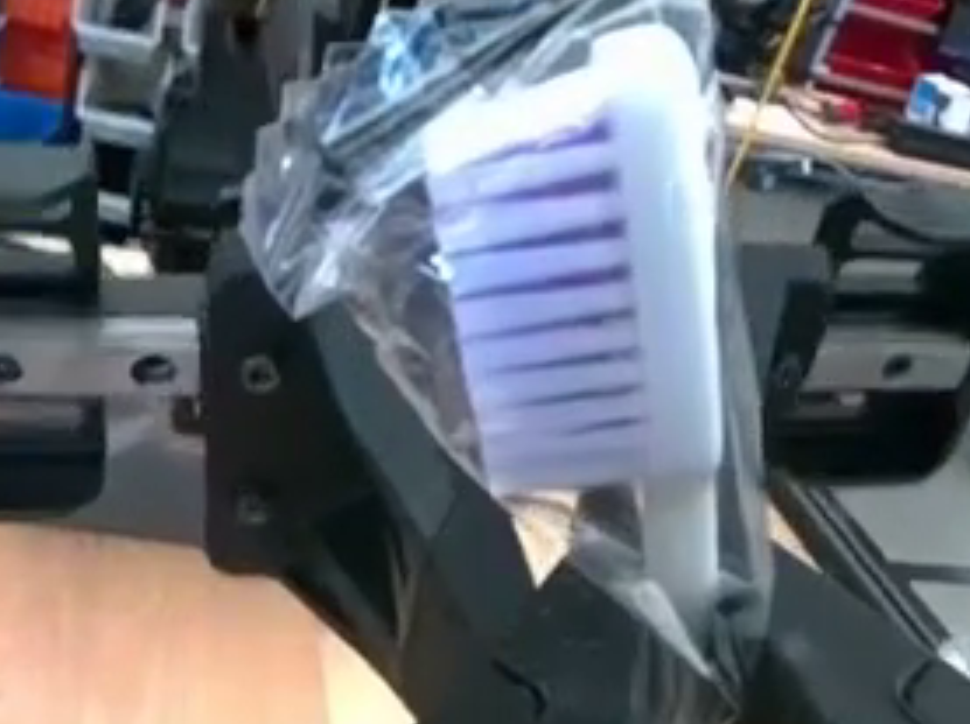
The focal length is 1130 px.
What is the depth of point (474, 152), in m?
0.089
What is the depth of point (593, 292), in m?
0.089
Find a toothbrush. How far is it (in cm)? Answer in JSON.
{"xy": [572, 194], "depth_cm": 8.8}
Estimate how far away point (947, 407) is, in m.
0.205
